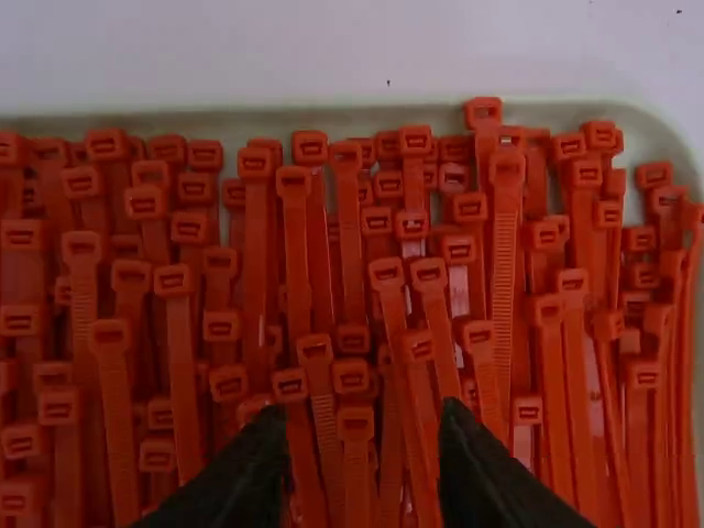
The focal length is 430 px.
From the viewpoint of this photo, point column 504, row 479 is 6.1 centimeters away.
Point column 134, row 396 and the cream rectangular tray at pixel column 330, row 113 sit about 9.1 centimeters from each other.
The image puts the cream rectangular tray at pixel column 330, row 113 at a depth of 12.0 centimeters.
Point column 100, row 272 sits 10.8 centimeters from the camera.
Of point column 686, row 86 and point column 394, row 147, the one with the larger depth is point column 686, row 86.
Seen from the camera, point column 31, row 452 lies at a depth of 10.1 centimeters.
